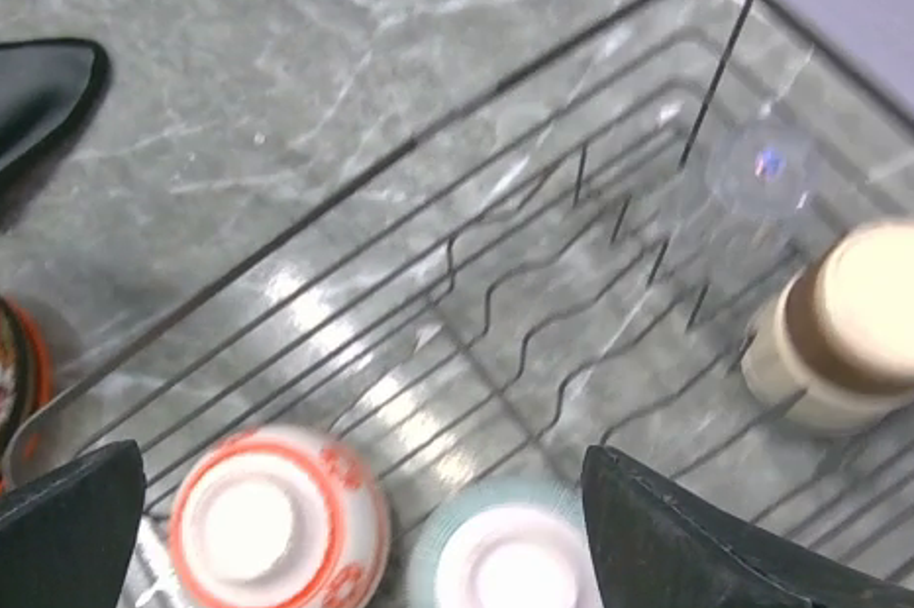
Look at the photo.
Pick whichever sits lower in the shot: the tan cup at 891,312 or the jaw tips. In the shot, the jaw tips appear lower than the tan cup at 891,312.
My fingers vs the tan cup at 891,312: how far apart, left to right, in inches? 8.0 inches right to line up with the tan cup at 891,312.
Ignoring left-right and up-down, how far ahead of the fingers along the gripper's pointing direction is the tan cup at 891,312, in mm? 129 millimeters more.
